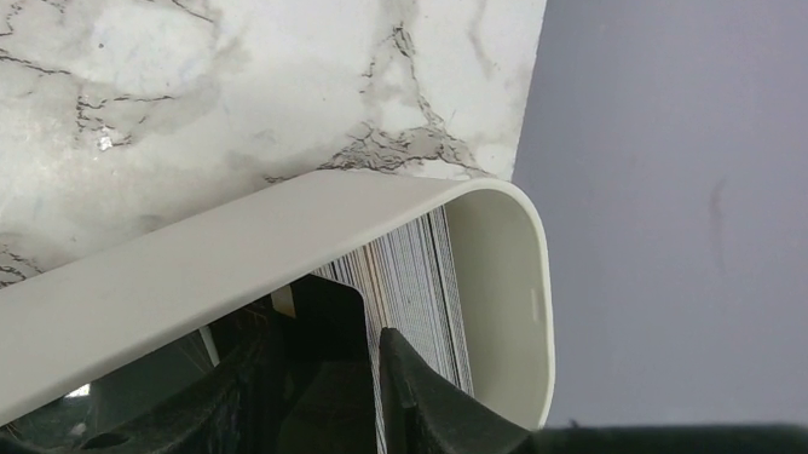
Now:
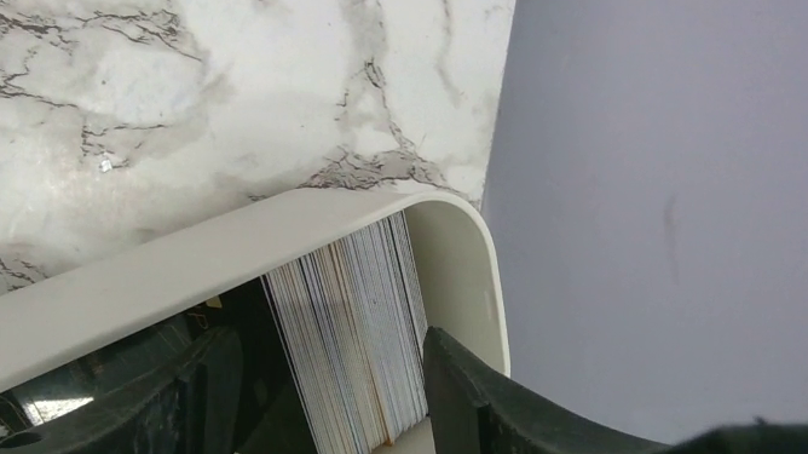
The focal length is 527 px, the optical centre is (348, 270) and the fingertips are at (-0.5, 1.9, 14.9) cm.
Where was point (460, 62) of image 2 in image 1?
[494, 29]
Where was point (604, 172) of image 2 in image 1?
[645, 153]
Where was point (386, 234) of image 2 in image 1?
[425, 224]
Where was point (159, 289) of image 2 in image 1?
[173, 295]
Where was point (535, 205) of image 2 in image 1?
[566, 187]
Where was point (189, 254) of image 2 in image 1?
[204, 249]
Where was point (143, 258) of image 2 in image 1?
[152, 251]
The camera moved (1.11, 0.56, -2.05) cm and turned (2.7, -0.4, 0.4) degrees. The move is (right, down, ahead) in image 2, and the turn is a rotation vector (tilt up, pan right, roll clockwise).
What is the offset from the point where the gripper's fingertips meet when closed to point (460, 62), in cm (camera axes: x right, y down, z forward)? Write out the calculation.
In image 1: (494, 29)
Lens distortion: small
With the camera's turn undone = (494, 29) rotated by (-2.7, 0.4, -0.4) degrees = (493, 57)
Shift in x = 493 - 460 = 33 px
Pixels from centre = 493 - 348 = 145 px
Depth = (focal length * move right - pixels from centre * move ahead) / shift = (527 * 1.11 - 145 * (-2.05)) / 33 = (584.97 - (-297.25)) / 33 = 882.22 / 33 = 26.7 cm
Right of the camera = (x - centre x) * depth / focal length = (460 - 348) * 26.7 / 527 = 5.7 cm
Down from the camera = (y - centre y) * depth / focal length = (62 - 270) * 26.7 / 527 = -10.5 cm
Offset = (right, down, depth) - fingertips = (5.7, -10.5, 26.7) - (-0.5, 1.9, 14.9) = (6.2, -12.4, 11.8) cm
Between the fingers? no
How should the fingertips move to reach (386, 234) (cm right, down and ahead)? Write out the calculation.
In image 1: (425, 224)
Lens distortion: small
With the camera's turn undone = (425, 224) rotated by (-2.7, 0.4, -0.4) degrees = (428, 248)
Shift in x = 428 - 386 = 42 px
Pixels from centre = 428 - 348 = 80 px
Depth = (focal length * move right - pixels from centre * move ahead) / shift = (527 * 1.11 - 80 * (-2.05)) / 42 = (584.97 - (-164)) / 42 = 748.97 / 42 = 17.8 cm
Right of the camera = (x - centre x) * depth / focal length = (386 - 348) * 17.8 / 527 = 1.3 cm
Down from the camera = (y - centre y) * depth / focal length = (234 - 270) * 17.8 / 527 = -1.2 cm
Offset = (right, down, depth) - fingertips = (1.3, -1.2, 17.8) - (-0.5, 1.9, 14.9) = (1.8, -3.1, 2.9) cm
Between the fingers? no
